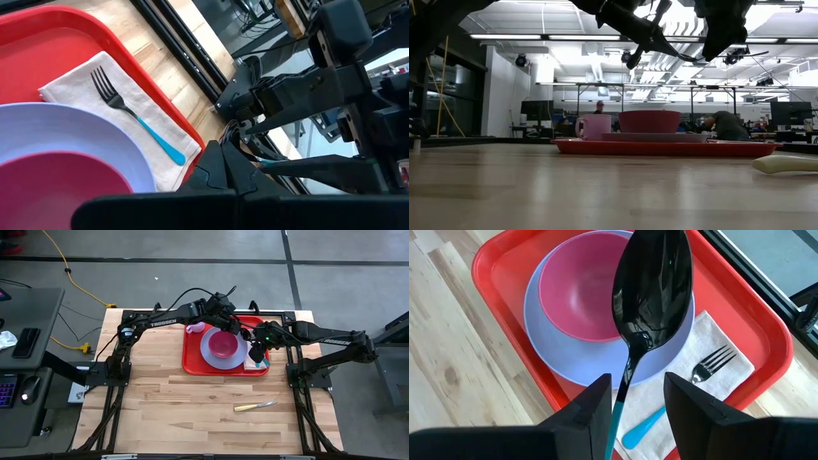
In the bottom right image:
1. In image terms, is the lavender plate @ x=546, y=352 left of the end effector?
yep
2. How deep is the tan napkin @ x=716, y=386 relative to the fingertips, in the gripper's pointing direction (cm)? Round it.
approx. 17 centimetres
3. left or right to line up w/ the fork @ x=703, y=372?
right
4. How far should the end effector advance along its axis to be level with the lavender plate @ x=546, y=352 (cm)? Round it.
approx. 18 centimetres
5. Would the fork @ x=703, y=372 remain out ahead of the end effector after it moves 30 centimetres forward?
nope
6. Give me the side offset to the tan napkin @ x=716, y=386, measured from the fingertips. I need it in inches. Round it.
5 inches right
